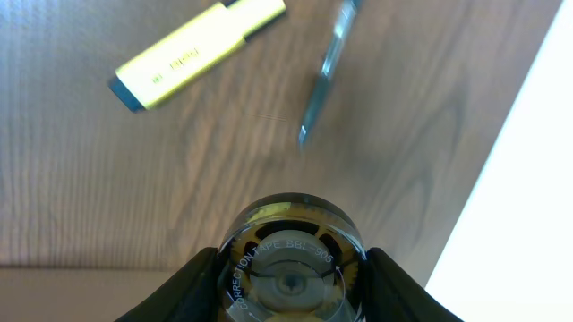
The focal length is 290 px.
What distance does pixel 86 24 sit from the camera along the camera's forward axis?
0.530ft

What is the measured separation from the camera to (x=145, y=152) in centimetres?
20.0

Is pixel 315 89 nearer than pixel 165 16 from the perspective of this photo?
No

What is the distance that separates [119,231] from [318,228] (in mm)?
193

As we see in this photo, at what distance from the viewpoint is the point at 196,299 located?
0.06 meters

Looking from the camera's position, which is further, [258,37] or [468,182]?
[468,182]

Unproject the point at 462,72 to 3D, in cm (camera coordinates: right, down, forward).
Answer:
(17.1, -8.7, 28.3)

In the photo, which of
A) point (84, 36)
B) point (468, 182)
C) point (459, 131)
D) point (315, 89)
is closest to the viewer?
point (84, 36)

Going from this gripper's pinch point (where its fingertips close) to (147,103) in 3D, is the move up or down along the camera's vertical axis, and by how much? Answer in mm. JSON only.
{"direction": "up", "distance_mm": 69}

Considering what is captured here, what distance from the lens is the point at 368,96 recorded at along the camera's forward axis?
25.1 cm

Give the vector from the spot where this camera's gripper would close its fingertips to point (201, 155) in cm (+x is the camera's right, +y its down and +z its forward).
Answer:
(-6.3, -3.8, 12.1)

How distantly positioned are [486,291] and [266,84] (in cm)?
36.4

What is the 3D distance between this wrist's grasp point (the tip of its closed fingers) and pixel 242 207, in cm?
15.6

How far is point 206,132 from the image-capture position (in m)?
0.21

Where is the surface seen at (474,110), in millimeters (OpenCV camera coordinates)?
(201, -55, 310)

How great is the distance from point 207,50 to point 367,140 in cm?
16.1

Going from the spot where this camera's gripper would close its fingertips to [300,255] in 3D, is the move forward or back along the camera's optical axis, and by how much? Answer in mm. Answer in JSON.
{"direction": "back", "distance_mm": 18}

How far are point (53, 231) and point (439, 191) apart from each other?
0.37 metres

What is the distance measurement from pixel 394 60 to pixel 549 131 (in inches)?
8.08

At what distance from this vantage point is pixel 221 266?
0.261 feet

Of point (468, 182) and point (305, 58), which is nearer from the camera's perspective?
point (305, 58)

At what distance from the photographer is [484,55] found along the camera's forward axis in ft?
0.94

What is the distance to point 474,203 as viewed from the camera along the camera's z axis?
0.37 meters

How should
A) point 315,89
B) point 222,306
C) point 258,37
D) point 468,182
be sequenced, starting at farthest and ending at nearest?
point 468,182
point 315,89
point 258,37
point 222,306

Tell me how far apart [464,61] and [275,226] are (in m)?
0.29

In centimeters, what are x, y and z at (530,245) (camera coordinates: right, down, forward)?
(26.7, 9.3, 31.7)

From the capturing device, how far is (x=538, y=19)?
29.4 cm
